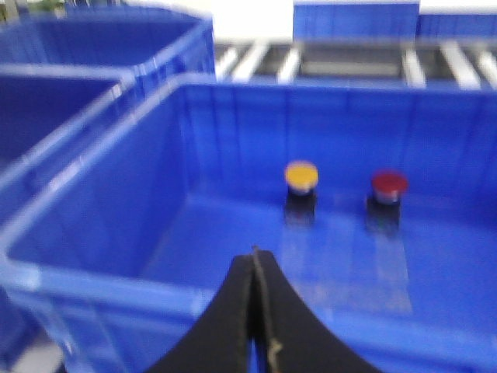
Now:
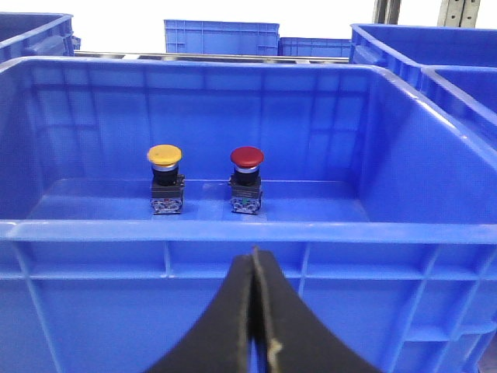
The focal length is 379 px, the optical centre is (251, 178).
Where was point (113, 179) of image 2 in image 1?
[247, 186]
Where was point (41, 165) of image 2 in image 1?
[186, 172]
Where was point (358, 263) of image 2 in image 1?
out of view
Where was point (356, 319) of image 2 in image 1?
out of view
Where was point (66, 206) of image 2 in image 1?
[207, 212]
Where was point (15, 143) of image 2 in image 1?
[168, 157]
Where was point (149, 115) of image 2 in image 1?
[286, 129]
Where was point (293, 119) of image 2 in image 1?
[444, 138]
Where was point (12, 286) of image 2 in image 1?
hidden
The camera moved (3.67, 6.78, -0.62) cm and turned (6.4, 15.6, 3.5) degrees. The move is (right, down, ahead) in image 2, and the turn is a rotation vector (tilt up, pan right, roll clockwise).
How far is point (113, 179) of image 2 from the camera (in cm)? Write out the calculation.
In image 1: (247, 186)
Lens distortion: small
Corrected for the turn = (247, 186) rotated by (-6.4, -15.6, -3.5) degrees = (142, 234)
Disparity in y = 234 − 179 = 55 px
Pixels from centre = 234 − 178 = 56 px
Depth = (focal length × move down − pixels from centre × move ahead) / disparity = (379 × 6.78 − 56 × (-0.62)) / 55 = (2569.62 − (-34.72)) / 55 = 2604.34 / 55 = 47.4 cm
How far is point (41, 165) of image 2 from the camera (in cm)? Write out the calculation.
In image 1: (186, 172)
Lens distortion: small
Corrected for the turn = (186, 172) rotated by (-6.4, -15.6, -3.5) degrees = (72, 224)
Disparity in y = 224 − 165 = 59 px
Pixels from centre = 224 − 178 = 46 px
Depth = (focal length × move down − pixels from centre × move ahead) / disparity = (379 × 6.78 − 46 × (-0.62)) / 59 = (2569.62 − (-28.52)) / 59 = 2598.14 / 59 = 44.0 cm
